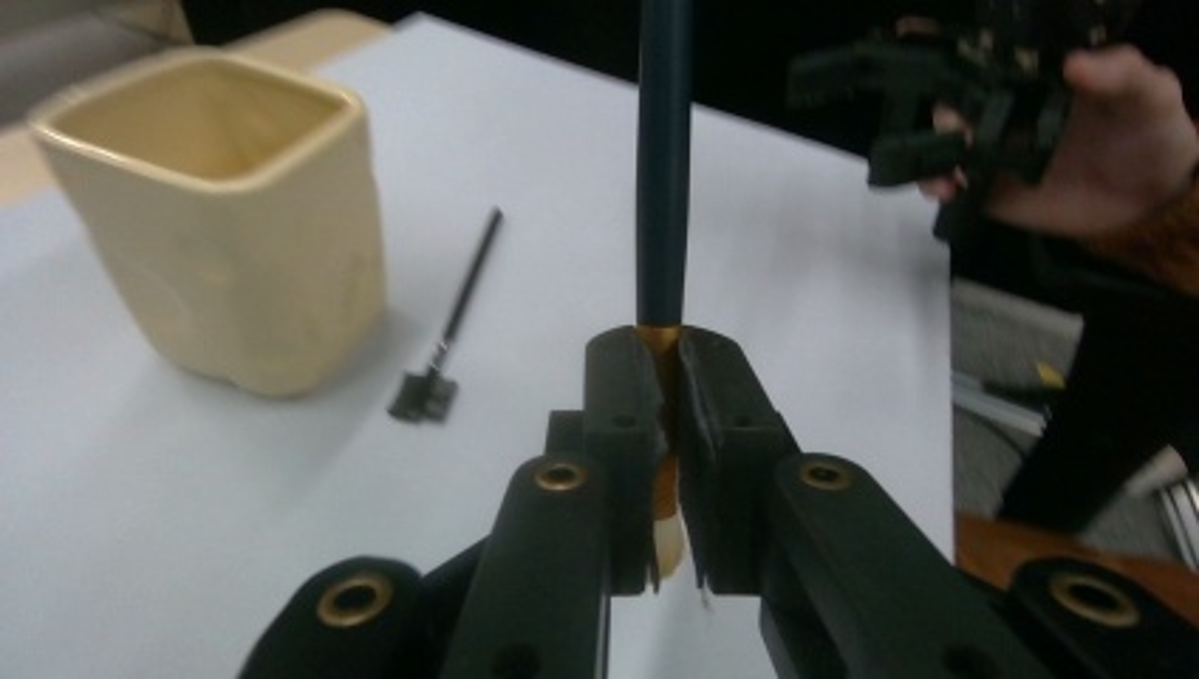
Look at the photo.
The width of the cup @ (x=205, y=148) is 4.2 in.
